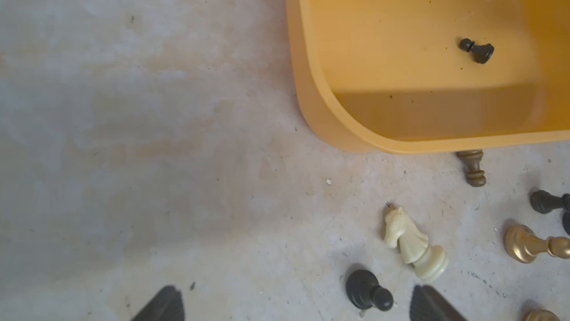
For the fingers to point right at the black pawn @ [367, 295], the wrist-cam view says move down.
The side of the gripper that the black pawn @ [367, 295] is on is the right.
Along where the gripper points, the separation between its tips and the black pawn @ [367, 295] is 5.2 centimetres.
